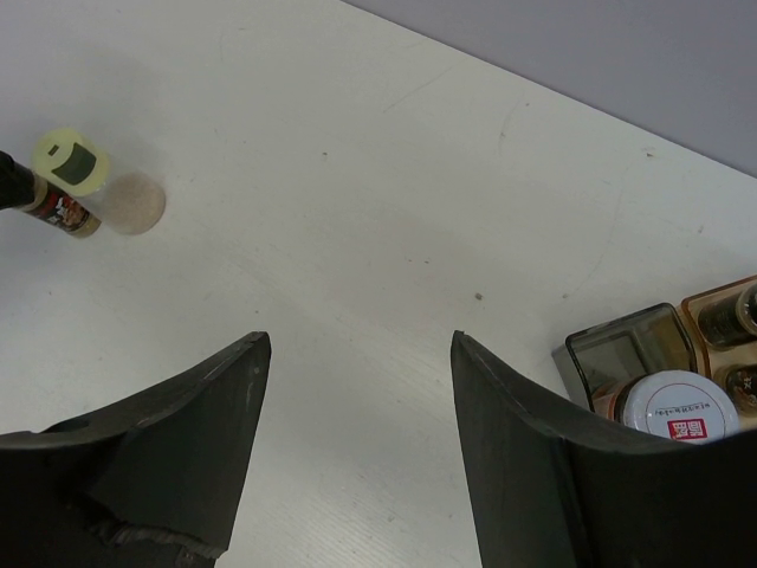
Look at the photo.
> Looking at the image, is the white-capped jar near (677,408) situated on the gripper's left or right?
Confirmed: right.
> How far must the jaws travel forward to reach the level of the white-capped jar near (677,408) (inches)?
1.5 inches ahead.
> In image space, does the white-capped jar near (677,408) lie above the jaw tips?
No.
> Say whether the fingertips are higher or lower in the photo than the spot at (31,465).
The fingertips are higher in the photo.
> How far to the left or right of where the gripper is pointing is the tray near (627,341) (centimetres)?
Estimate: 18.4 centimetres right.
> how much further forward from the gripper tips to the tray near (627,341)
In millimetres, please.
I'd say 100 millimetres.
